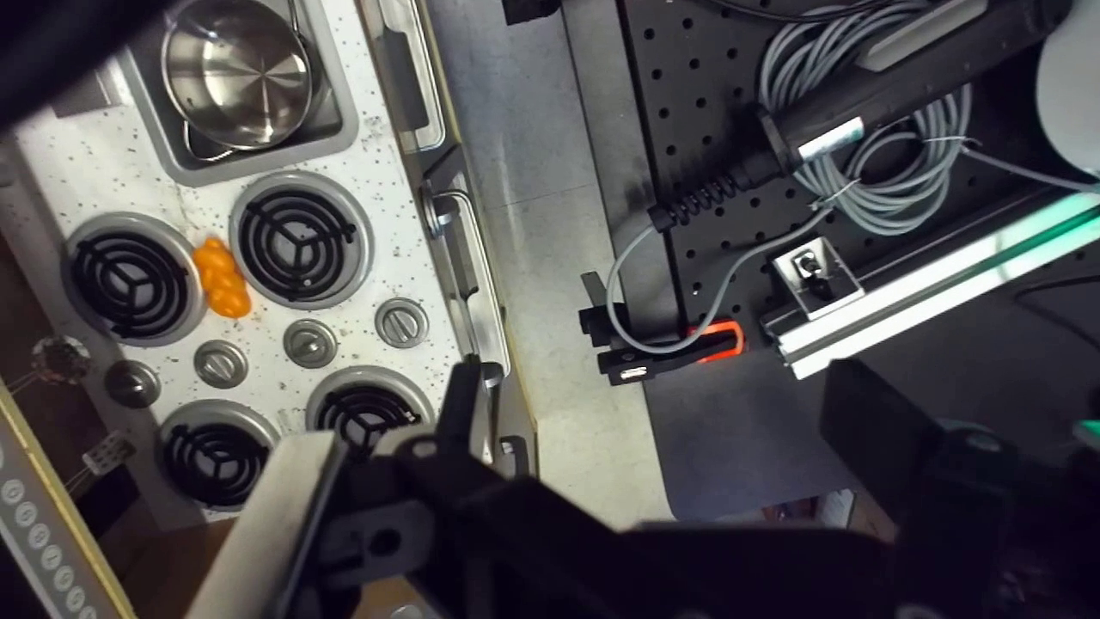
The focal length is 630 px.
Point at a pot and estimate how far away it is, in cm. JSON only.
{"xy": [236, 73], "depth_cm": 55.3}
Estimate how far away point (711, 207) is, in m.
0.445
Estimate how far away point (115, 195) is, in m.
0.583
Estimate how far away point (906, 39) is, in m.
0.379
